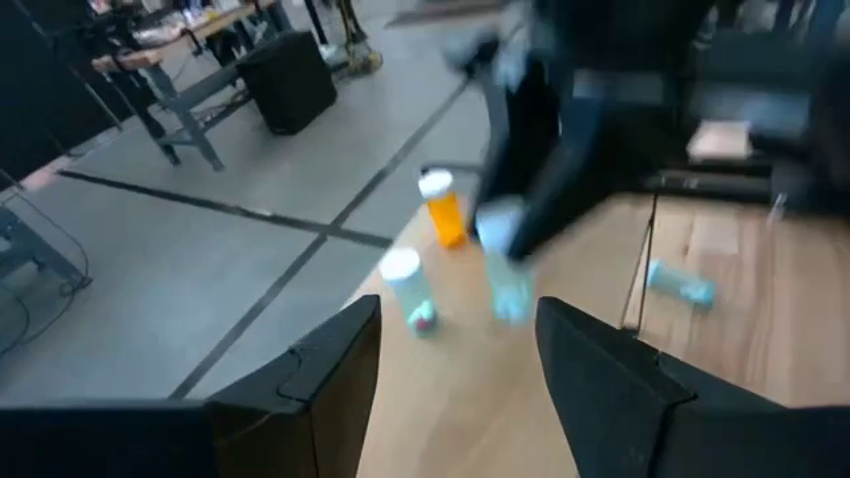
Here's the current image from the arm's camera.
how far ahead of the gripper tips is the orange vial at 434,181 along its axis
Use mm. 230
